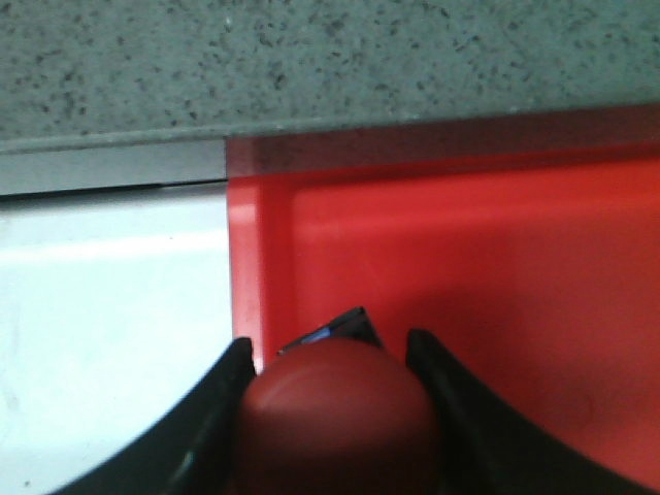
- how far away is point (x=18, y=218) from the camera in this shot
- 9.3 in
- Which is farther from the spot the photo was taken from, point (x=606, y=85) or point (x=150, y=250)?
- point (x=150, y=250)
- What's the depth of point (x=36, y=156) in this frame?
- 5.7 in
